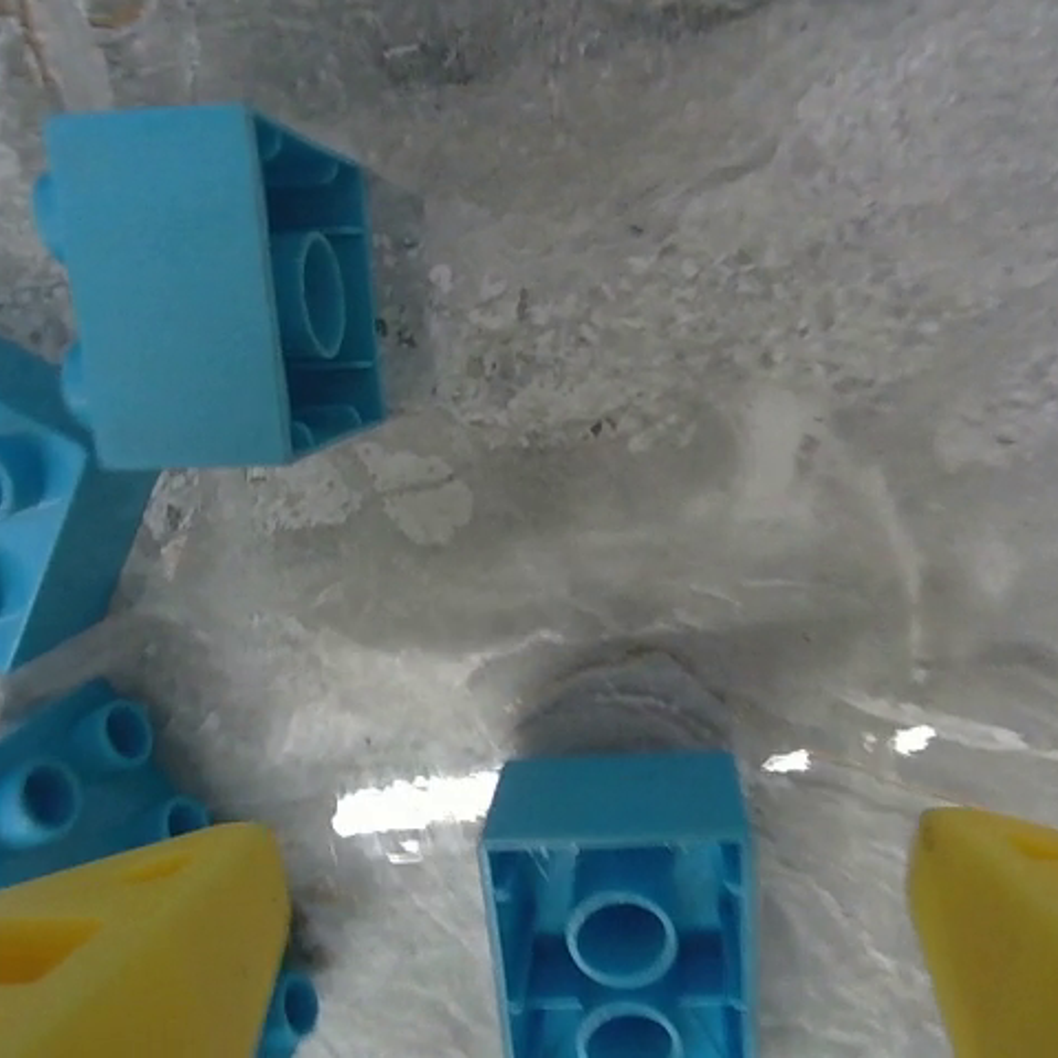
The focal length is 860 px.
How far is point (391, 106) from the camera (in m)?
0.102
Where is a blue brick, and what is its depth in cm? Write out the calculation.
Pixel: (210, 232)
Edge pixels: (191, 106), (224, 466)
Size in pixels = √((224 − 191)² + (466 − 106)²) = 362 px
Actual size ≈ 3.1 cm
Depth = focal length × actual size / size in pixels = 860 × 3.1 / 362 = 7.4 cm
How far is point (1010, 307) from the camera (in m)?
0.104
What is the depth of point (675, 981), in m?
0.111
